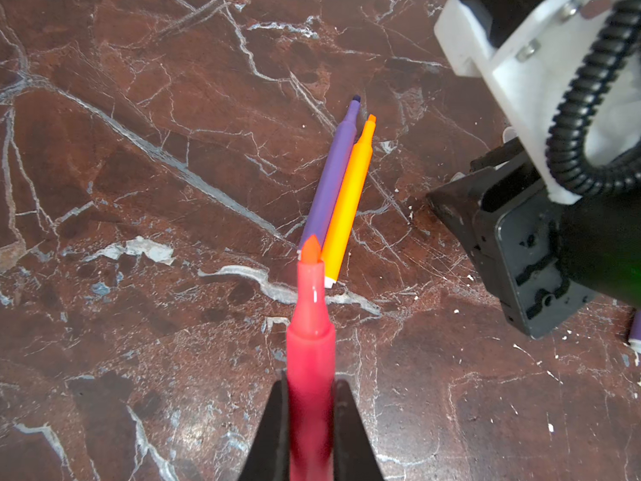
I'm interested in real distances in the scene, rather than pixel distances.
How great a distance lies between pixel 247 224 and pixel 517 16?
16.8cm

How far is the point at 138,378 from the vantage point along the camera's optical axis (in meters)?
0.18

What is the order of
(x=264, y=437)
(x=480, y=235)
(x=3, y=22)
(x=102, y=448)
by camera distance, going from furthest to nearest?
(x=3, y=22) → (x=102, y=448) → (x=480, y=235) → (x=264, y=437)

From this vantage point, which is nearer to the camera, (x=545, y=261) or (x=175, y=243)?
(x=545, y=261)

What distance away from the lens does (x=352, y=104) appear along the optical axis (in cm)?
21.3

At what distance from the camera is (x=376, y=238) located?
212mm

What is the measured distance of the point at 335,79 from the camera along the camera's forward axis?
0.739ft

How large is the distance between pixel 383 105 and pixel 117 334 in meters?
0.24

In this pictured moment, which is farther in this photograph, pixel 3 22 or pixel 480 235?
pixel 3 22

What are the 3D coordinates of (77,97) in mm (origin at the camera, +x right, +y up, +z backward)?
(-173, 95, -199)

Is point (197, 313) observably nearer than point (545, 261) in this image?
No

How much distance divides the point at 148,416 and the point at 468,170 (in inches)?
10.83

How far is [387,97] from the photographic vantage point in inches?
9.00

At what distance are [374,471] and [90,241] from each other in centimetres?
21.1

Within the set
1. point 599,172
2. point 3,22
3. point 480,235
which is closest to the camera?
point 599,172

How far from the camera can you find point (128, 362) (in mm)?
181

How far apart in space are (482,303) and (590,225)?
0.12 m

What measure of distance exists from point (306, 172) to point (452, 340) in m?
0.15

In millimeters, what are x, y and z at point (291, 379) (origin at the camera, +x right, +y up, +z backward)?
(-9, -38, -86)

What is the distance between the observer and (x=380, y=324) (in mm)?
204

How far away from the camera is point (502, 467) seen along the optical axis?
20.1cm

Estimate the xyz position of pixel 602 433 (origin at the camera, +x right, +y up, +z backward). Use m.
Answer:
(0.200, -0.127, -0.214)

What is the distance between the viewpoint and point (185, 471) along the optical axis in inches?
6.96
